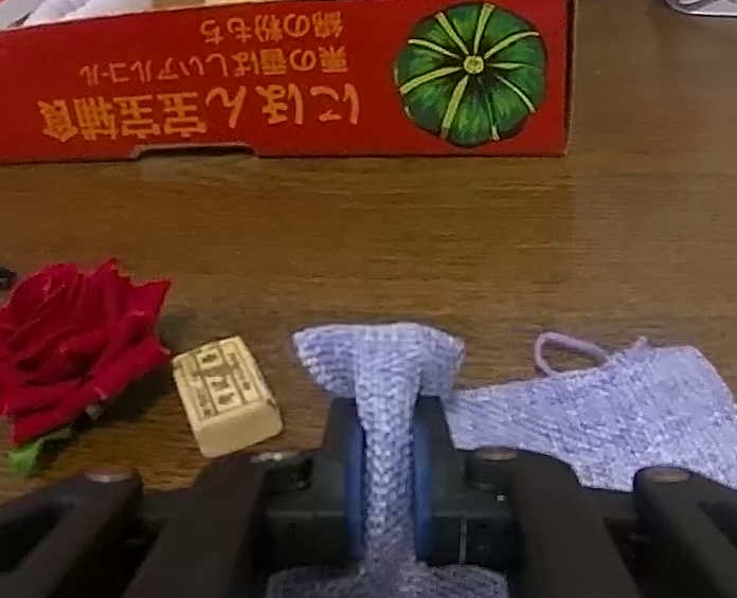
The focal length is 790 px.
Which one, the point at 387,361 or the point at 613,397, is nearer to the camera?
the point at 387,361

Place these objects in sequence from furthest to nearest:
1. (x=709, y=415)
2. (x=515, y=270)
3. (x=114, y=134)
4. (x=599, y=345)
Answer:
(x=114, y=134) > (x=515, y=270) > (x=599, y=345) > (x=709, y=415)

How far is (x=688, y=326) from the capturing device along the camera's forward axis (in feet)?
0.712

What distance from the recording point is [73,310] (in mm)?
197

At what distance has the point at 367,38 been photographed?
0.289 m

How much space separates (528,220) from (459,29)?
3.02 inches

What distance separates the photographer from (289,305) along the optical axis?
0.806 feet

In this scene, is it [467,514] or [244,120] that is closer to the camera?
[467,514]

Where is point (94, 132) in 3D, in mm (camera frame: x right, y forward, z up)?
(-126, 339, 74)

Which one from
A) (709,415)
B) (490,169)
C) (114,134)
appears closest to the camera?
(709,415)

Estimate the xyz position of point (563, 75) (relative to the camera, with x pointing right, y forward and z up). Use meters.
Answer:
(0.074, 0.284, 0.084)

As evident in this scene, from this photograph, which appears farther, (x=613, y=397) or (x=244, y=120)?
(x=244, y=120)

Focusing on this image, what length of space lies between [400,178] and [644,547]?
23.5 centimetres

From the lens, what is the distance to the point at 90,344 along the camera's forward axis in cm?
19.3

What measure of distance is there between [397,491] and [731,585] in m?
0.069

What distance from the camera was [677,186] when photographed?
11.08 inches

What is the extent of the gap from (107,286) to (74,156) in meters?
0.172

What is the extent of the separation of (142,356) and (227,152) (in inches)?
6.46

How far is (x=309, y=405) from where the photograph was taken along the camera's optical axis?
21.0cm

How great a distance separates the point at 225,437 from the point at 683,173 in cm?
20.4

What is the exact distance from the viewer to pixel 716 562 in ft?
0.224

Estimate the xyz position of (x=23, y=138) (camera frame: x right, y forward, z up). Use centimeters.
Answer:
(-16.7, 34.9, 7.5)

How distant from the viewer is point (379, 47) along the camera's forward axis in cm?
29.0
